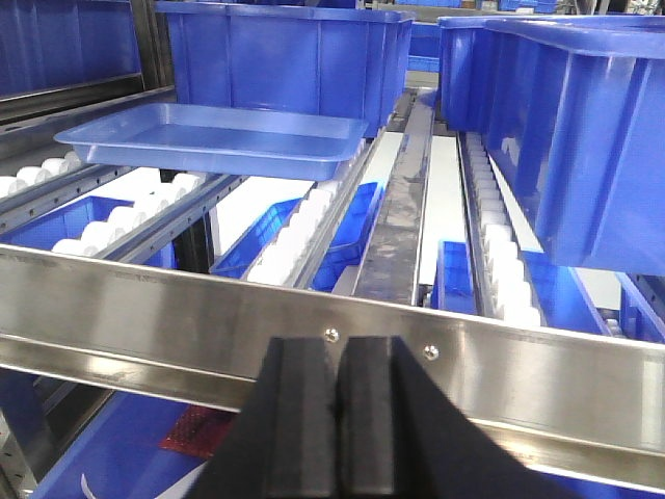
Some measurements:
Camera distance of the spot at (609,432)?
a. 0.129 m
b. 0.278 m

b

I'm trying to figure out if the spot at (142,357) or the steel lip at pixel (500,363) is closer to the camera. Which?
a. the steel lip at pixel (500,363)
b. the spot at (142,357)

a

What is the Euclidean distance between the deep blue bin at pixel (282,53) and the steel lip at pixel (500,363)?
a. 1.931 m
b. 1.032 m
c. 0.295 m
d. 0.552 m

d

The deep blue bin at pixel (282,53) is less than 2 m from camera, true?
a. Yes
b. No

a

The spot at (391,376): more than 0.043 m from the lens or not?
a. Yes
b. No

a

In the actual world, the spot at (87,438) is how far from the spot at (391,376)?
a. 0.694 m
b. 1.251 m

a

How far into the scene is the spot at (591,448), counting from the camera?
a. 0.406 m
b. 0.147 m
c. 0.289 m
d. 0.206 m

c

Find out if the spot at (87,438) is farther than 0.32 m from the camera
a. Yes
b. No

a

